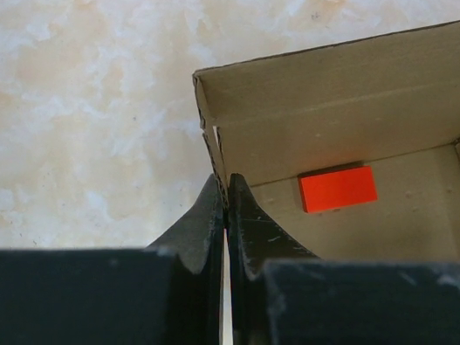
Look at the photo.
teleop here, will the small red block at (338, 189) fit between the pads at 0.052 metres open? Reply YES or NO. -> YES
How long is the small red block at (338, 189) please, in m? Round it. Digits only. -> 0.05
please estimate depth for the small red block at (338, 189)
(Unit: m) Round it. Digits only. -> 0.26
